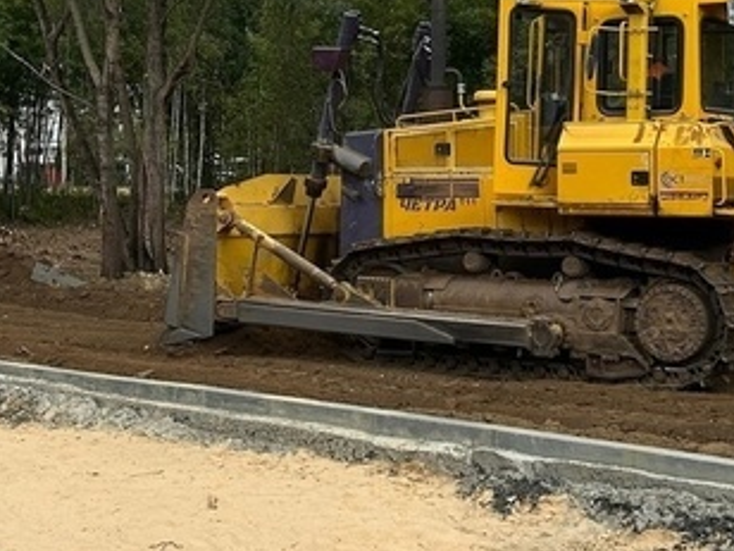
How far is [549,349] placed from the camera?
31.6 feet

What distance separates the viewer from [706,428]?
7.77 meters

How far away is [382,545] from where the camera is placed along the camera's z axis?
6.26 metres

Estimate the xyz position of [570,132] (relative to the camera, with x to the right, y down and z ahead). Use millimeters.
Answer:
(1366, -958, 9599)

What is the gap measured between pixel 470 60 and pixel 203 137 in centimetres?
927

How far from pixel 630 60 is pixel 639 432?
295 cm

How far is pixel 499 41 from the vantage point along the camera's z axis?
10.0 m

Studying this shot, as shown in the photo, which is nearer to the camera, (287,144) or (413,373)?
(413,373)

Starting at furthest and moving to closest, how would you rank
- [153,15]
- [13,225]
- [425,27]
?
[13,225], [153,15], [425,27]

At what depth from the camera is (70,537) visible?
632 centimetres

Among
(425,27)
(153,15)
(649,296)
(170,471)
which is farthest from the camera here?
(153,15)

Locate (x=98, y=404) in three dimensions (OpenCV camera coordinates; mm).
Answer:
(-1675, 794, 9133)

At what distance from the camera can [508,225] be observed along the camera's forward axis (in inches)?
401

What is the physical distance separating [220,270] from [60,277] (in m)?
7.08

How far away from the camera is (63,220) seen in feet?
109

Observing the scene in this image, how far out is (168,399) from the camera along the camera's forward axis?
8971 mm

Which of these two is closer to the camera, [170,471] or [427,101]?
[170,471]

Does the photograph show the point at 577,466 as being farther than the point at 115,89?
No

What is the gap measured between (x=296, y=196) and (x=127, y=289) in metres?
5.61

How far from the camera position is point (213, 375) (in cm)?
1002

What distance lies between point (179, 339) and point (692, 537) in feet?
18.9

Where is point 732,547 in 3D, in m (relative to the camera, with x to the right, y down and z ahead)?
(1.52, 1.12, 6.11)

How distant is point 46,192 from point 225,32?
256 inches
